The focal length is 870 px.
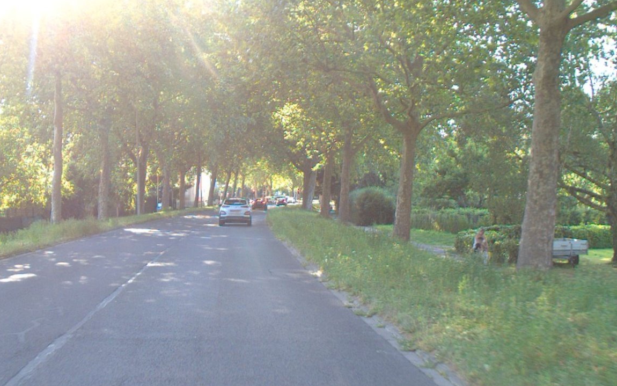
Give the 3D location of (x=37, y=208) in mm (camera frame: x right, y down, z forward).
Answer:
(-20369, 1067, 63826)

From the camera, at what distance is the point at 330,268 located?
56.6 ft

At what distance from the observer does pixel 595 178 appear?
110 ft

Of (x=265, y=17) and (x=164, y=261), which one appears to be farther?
(x=265, y=17)

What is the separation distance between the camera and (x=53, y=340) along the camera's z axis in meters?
9.32

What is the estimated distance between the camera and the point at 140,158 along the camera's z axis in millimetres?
66357

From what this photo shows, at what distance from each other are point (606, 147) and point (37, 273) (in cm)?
2532

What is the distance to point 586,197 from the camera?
36.6 metres

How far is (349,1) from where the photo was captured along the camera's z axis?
24.2m

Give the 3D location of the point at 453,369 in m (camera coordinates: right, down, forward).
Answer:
(1.31, 1.53, 8.02)

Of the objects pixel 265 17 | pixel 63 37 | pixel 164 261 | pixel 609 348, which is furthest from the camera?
pixel 265 17

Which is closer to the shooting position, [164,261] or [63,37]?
[164,261]

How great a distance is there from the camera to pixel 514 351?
7.44m

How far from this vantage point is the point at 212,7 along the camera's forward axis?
32.4m

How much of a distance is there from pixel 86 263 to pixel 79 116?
2689 cm

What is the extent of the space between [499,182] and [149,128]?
34.9m

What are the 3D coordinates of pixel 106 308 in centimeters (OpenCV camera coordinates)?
(-284, 156, 1201)

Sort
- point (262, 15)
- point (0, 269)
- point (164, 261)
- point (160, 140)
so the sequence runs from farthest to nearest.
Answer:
point (160, 140)
point (262, 15)
point (164, 261)
point (0, 269)

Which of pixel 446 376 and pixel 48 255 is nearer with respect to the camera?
pixel 446 376

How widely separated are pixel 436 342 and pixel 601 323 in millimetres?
1583

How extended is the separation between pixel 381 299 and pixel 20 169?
42.5 metres

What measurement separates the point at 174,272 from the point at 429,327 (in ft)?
30.5

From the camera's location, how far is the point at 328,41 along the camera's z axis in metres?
30.2
